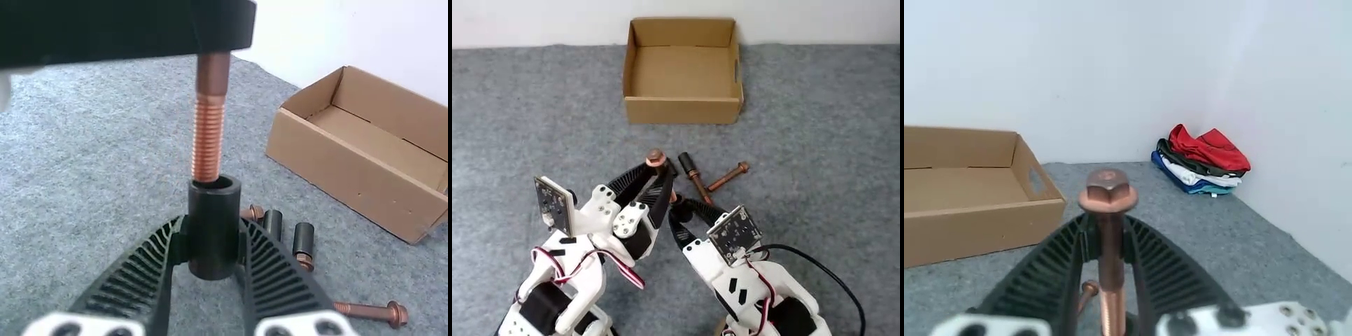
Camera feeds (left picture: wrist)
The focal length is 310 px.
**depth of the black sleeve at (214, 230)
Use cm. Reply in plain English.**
The depth of the black sleeve at (214, 230) is 12.0 cm.

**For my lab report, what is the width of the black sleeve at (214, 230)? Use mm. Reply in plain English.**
Width-wise, the black sleeve at (214, 230) comes in at 20 mm.

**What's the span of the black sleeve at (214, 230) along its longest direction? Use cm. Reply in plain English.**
The actual length of the black sleeve at (214, 230) is close to 4.1 cm.

